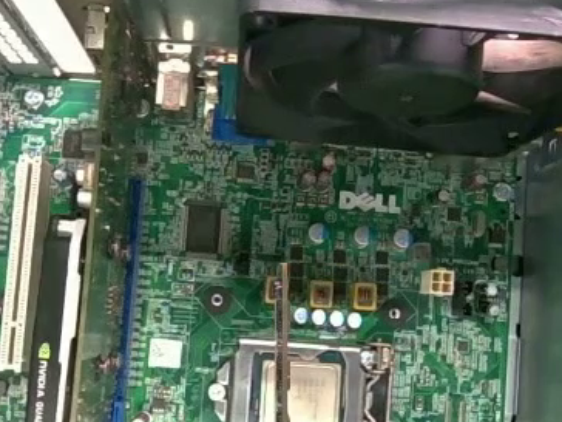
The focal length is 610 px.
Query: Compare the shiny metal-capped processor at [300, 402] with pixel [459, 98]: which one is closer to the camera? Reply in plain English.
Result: Of the two, the shiny metal-capped processor at [300, 402] and pixel [459, 98], the one nearest the camera is pixel [459, 98].
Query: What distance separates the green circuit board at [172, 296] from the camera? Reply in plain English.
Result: Looking through the camera, the green circuit board at [172, 296] is about 25.2 cm away.
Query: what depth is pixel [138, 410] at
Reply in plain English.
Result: Pixel [138, 410] has a depth from the camera of 24.3 cm.
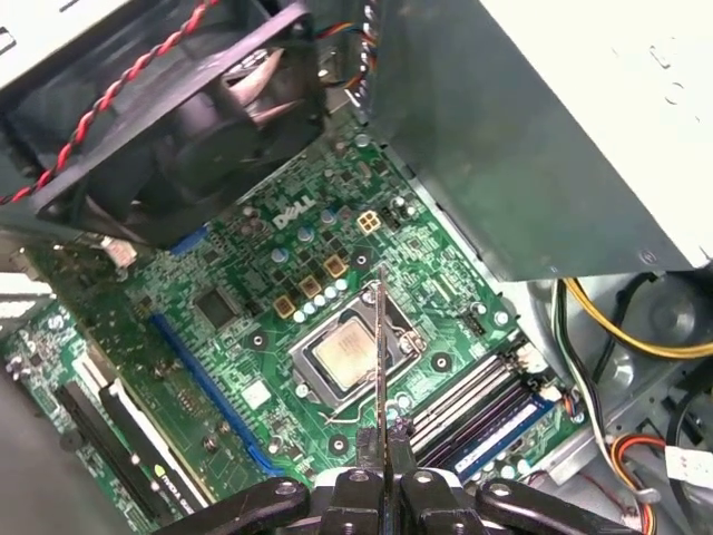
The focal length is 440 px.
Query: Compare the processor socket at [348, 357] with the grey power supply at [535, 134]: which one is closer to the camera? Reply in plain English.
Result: Of the two, the processor socket at [348, 357] and the grey power supply at [535, 134], the one nearest the camera is the grey power supply.
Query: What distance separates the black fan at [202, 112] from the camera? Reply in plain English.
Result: Looking through the camera, the black fan at [202, 112] is about 14.2 cm away.
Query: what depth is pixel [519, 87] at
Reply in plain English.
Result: Pixel [519, 87] has a depth from the camera of 13.1 cm.
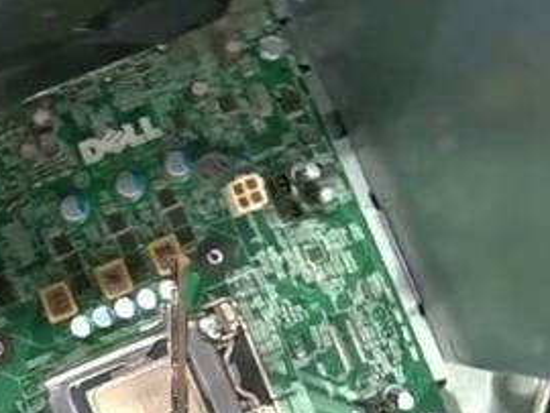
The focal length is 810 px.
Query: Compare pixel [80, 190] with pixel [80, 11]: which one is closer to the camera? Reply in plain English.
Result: Of the two, pixel [80, 190] and pixel [80, 11], the one nearest the camera is pixel [80, 11].
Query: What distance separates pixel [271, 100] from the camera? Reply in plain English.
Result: Looking through the camera, pixel [271, 100] is about 26.9 cm away.
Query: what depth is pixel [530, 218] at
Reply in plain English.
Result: Pixel [530, 218] has a depth from the camera of 19.7 cm.
